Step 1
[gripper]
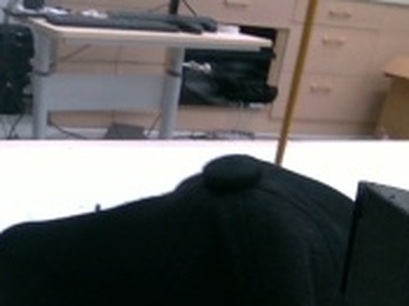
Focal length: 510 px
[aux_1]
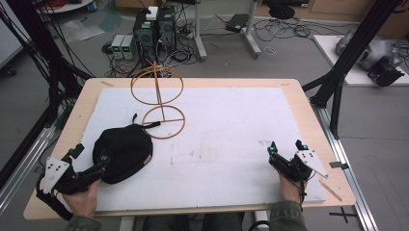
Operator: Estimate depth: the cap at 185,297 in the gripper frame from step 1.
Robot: 13.5 centimetres from the camera.
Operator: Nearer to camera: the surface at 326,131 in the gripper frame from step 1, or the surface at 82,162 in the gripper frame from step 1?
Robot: The surface at 82,162 in the gripper frame from step 1, it seems.
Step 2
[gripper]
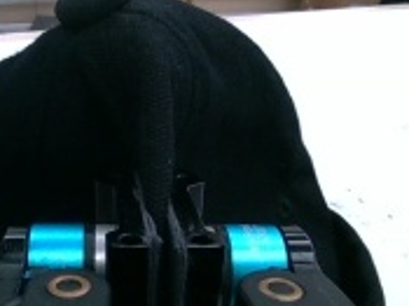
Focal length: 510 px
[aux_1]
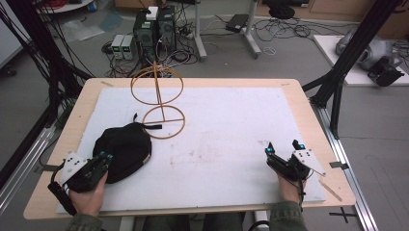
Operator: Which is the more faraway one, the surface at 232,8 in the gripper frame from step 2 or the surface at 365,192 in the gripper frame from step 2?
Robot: The more distant is the surface at 232,8 in the gripper frame from step 2.
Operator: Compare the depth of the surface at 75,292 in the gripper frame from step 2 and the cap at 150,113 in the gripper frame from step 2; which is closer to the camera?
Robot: Going with the surface at 75,292 in the gripper frame from step 2.
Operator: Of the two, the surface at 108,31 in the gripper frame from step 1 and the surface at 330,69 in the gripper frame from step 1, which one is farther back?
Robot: The surface at 330,69 in the gripper frame from step 1, by depth.
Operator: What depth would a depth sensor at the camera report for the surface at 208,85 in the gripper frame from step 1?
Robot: It's about 291.8 centimetres away.
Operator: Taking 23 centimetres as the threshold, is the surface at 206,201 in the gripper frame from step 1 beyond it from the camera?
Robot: no
